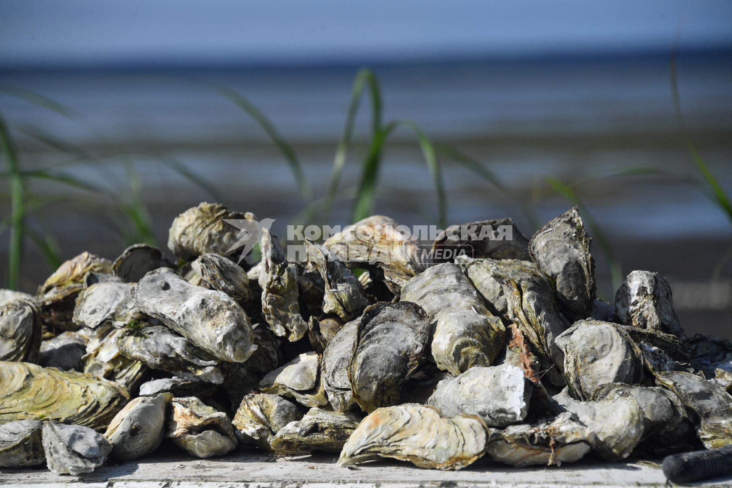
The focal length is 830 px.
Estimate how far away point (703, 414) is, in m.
0.591
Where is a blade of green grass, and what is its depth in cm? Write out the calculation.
Pixel: (348, 128)
Endpoints: (325, 217), (372, 71)
Apparent size = √((372 - 325)² + (217 - 71)²) = 153 px
Real size ≈ 19.9 cm
Depth = focal length × real size / apparent size = 830 × 19.9 / 153 = 108.0 cm
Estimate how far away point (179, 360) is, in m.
0.651
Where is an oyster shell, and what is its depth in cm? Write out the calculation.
Pixel: (416, 438)
Endpoints: (348, 438), (485, 438)
Apparent size = 485 - 348 = 137 px
Real size ≈ 9.4 cm
Depth = focal length × real size / apparent size = 830 × 9.4 / 137 = 56.9 cm
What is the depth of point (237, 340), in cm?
62.9
